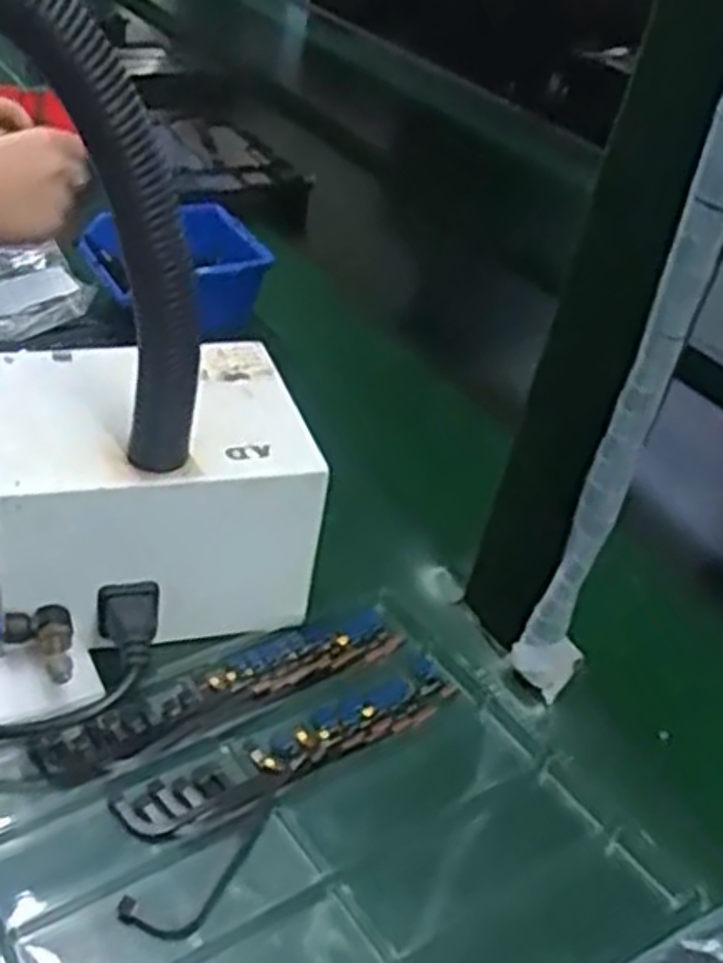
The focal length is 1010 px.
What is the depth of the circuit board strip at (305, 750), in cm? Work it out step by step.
Opposite edges: (123, 829), (450, 678)
True size ≈ 16.7 cm
Apparent size = sqrt((450 - 123)^2 + (829 - 678)^2) = 360 px
Distance = focal length * true size / apparent size = 1010 * 16.7 / 360 = 46.9 cm
